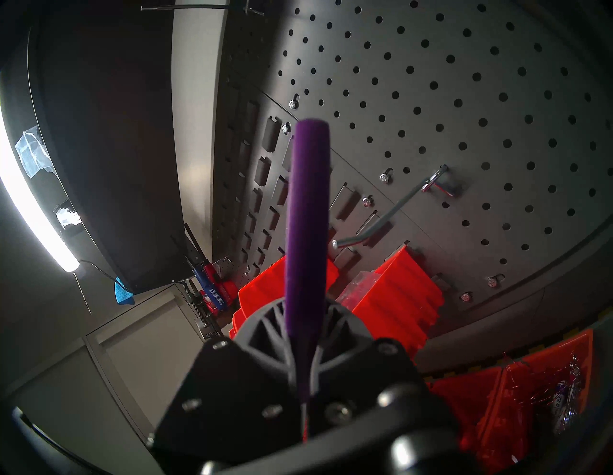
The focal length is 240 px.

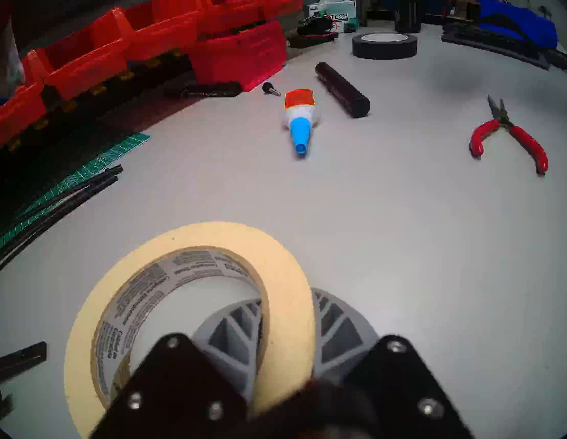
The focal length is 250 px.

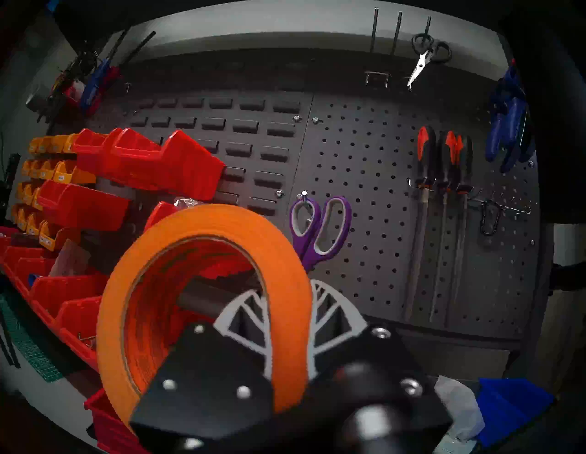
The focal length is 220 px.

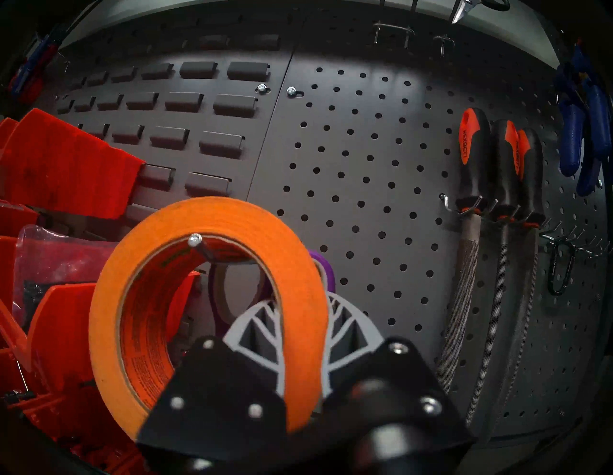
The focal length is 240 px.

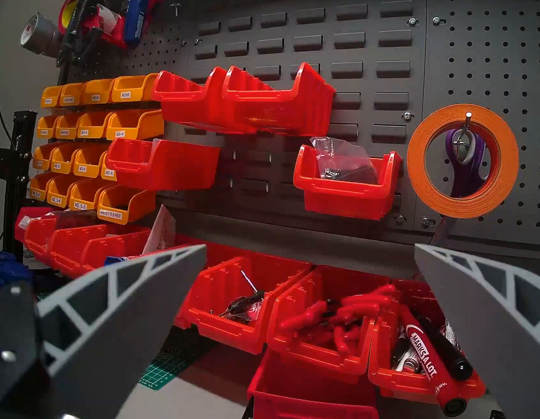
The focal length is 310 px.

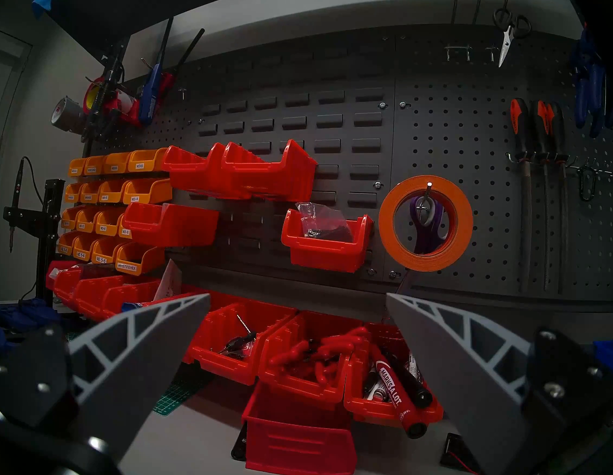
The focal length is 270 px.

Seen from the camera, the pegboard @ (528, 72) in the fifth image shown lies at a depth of 34.1 cm.
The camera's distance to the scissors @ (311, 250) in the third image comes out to 24.8 cm.
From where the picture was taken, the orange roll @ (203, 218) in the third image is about 11.0 cm away.
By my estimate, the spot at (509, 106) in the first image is 14.0 cm from the camera.
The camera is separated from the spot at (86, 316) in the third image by 26.9 cm.
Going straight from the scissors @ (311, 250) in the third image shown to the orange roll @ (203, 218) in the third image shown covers 15.8 cm.
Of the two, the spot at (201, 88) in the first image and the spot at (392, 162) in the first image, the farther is the spot at (201, 88) in the first image.
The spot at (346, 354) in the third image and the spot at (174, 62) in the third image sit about 71.0 cm from each other.
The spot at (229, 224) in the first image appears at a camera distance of 59.5 cm.
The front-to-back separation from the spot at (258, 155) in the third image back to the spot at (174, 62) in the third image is 8.8 cm.
